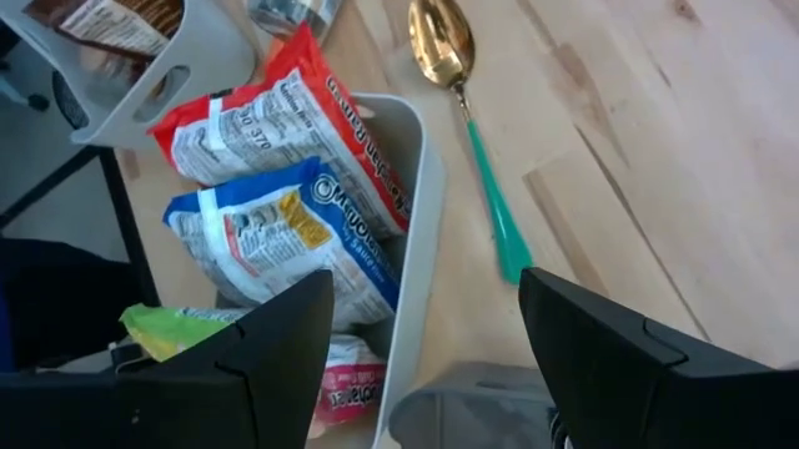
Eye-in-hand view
### Picture the gripper moving 47 centimetres forward the way it points: would its fingertips end up past the metal spoon at (442, 41)? Yes or no?
Yes

### What is the camera-frame offset (left/right, up/down, forward/back) of the metal spoon at (442, 41) relative to the teal handle at (514, 255)? Use cm. Count left and down and forward as positive.
[4.6, -13.9, 0.5]

